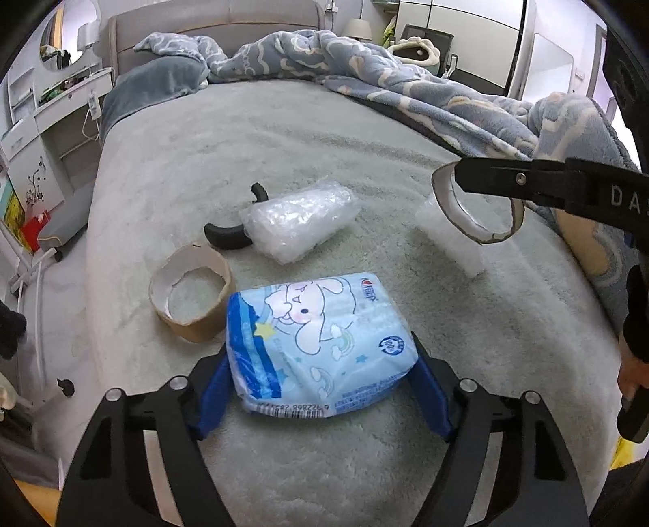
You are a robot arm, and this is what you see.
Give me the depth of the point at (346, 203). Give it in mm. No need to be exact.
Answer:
150
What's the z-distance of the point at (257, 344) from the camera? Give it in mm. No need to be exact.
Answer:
89
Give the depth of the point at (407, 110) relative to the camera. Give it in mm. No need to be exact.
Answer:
363
